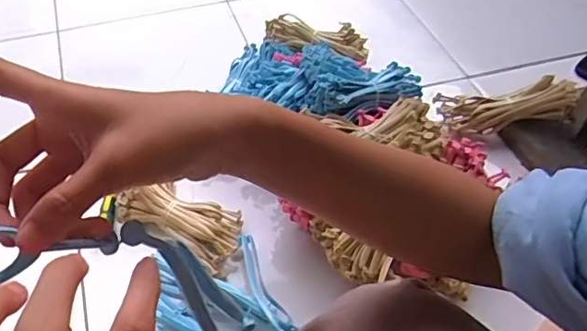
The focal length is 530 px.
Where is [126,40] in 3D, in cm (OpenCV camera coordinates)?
(-36.5, -27.4, 112.5)

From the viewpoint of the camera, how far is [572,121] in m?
0.917

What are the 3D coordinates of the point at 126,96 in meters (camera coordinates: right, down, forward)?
(-0.077, -0.032, 0.238)

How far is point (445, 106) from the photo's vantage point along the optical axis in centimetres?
96.7

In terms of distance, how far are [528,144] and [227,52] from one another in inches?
24.11

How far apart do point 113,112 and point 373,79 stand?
669mm

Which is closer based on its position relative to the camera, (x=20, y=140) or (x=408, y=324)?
(x=20, y=140)

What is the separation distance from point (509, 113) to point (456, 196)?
668 millimetres

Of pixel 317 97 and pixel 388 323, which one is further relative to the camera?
pixel 317 97

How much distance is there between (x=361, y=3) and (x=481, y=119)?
1.583ft

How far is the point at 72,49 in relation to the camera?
1.111 metres

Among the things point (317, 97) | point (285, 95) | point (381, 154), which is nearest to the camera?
point (381, 154)

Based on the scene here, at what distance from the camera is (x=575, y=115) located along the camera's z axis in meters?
0.913

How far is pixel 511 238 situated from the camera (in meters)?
0.320

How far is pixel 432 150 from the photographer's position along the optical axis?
717 millimetres

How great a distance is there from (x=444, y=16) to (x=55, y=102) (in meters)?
1.360

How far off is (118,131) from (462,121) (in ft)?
2.722

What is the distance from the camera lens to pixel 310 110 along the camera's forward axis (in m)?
0.790

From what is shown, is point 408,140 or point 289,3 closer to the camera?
point 408,140

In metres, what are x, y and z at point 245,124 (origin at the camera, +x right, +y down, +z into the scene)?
(-0.024, -0.020, 0.255)

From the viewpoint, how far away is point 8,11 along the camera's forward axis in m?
1.141

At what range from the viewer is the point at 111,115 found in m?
0.227

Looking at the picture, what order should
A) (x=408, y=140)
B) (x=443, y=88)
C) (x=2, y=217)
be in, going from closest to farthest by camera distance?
(x=2, y=217) → (x=408, y=140) → (x=443, y=88)
